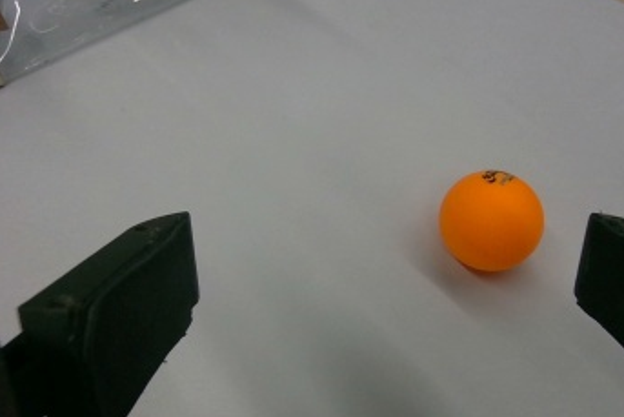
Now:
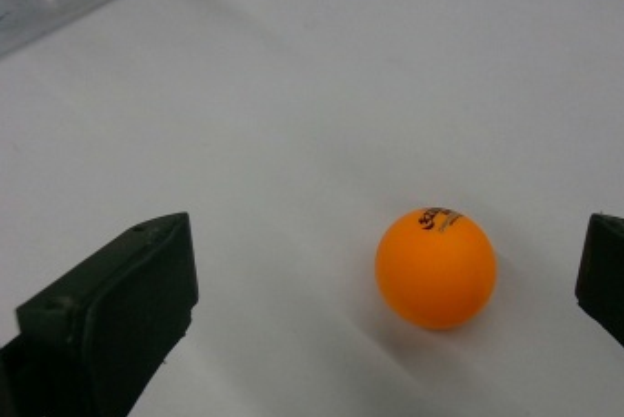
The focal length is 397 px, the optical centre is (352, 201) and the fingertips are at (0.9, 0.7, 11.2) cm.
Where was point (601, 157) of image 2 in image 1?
out of view
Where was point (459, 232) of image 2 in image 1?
[516, 188]
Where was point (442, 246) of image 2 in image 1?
[503, 197]
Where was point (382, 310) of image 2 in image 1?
[440, 255]
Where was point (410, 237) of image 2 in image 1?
[475, 188]
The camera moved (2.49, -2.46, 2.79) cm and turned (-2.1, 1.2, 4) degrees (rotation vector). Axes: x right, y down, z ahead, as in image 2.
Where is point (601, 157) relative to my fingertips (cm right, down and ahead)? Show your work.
Match in image 1: out of view, so can't triangulate
Depth ≈ 17.9 cm
Right of the camera = (x − centre x) × depth / focal length = (601 − 352) × 17.9 / 397 = 11.2 cm
Down from the camera = (y − centre y) × depth / focal length = (157 − 201) × 17.9 / 397 = -2.0 cm
From the fingertips = (right, down, depth) − fingertips = (11.2, -2.0, 17.9) − (0.9, 0.7, 11.2) = (10.3, -2.7, 6.7) cm
Between the fingers? no
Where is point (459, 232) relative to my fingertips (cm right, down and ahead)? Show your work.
Match in image 1: (516, 188)
Lens distortion: small
Without the rotation = (516, 188) rotated by (2.1, -1.2, -4) degrees = (505, 163)
Disparity in y = 163 − 232 = -69 px
Pixels from centre = 163 − 201 = -38 px
Depth = (focal length × move down − pixels from centre × move ahead) / disparity = (397 × (-2.46) − (-38) × 2.79) / (-69) = (-976.62 − (-106.02)) / (-69) = -870.6 / (-69) = 12.6 cm
Right of the camera = (x − centre x) × depth / focal length = (459 − 352) × 12.6 / 397 = 3.4 cm
Down from the camera = (y − centre y) × depth / focal length = (232 − 201) × 12.6 / 397 = 1.0 cm
From the fingertips = (right, down, depth) − fingertips = (3.4, 1.0, 12.6) − (0.9, 0.7, 11.2) = (2.5, 0.3, 1.4) cm
Between the fingers? maybe
